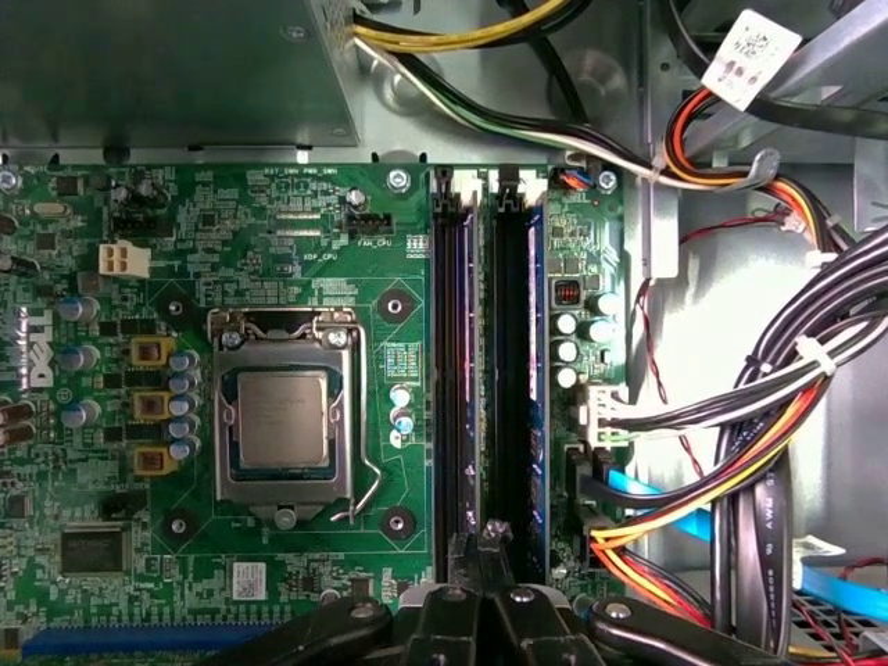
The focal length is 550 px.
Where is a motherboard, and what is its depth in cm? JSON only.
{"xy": [208, 249], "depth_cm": 18.9}
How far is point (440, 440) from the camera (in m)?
0.190
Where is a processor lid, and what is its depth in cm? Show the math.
Pixel: (280, 419)
Opposite edges: (283, 372), (283, 468)
Apparent size = 468 - 372 = 96 px
Physical size: about 3.2 cm
Distance = focal length * physical size / apparent size = 550 * 3.2 / 96 = 18.3 cm
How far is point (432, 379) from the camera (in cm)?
19.1
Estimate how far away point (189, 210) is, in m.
0.188
